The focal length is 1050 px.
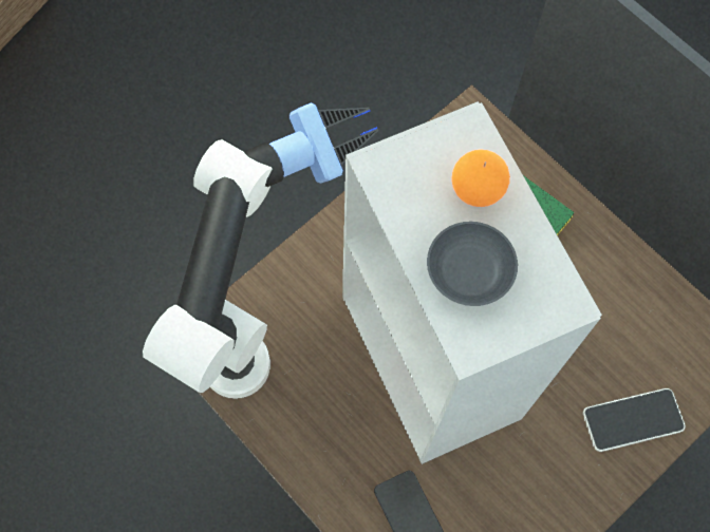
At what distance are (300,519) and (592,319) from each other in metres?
1.536

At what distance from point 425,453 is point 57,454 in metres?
1.344

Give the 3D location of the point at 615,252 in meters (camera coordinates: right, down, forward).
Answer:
(0.448, -0.023, 1.822)

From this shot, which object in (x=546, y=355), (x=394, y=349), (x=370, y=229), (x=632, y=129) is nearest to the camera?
(x=546, y=355)

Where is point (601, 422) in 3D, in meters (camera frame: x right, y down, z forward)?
(0.398, 0.253, 1.708)

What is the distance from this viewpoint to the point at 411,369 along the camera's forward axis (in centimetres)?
146.0

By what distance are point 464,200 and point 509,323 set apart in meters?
0.153

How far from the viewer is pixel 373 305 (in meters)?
1.773

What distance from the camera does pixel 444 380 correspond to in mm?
1456

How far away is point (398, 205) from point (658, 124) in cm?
84.0

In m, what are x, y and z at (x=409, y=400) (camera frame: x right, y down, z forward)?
(0.089, 0.220, 1.716)

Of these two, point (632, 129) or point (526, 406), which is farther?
point (632, 129)

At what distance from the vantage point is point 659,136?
193.5 centimetres

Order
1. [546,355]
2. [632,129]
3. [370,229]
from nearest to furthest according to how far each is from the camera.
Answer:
[546,355], [370,229], [632,129]

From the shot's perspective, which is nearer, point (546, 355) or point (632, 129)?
point (546, 355)

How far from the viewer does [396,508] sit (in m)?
1.653

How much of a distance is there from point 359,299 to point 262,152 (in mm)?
325

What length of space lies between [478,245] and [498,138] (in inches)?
5.80

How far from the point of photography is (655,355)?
1.758m

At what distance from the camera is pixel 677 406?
67.71 inches

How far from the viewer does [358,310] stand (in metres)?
1.769

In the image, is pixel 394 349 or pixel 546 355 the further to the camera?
pixel 394 349

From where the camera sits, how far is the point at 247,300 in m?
1.778
